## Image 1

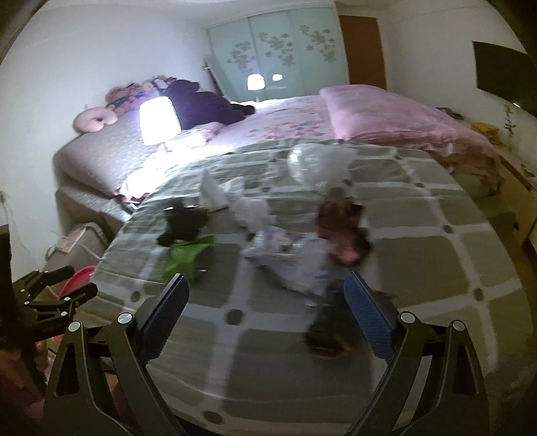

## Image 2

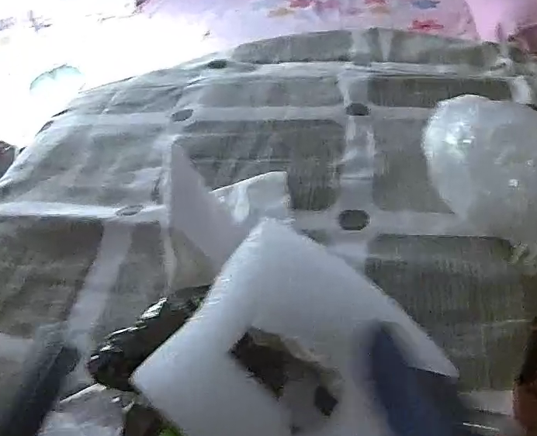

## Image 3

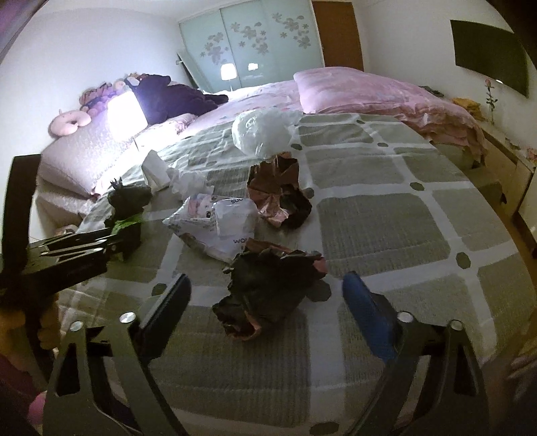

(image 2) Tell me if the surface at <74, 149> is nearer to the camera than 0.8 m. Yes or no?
Yes.
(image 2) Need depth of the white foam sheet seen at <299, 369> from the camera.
0.126 m.
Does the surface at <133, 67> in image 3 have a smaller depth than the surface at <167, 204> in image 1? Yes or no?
No.
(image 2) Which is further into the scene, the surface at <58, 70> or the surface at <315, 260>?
The surface at <58, 70>.
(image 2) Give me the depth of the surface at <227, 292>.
0.126 m.
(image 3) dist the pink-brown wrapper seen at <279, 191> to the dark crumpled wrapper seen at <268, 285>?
0.096 m.
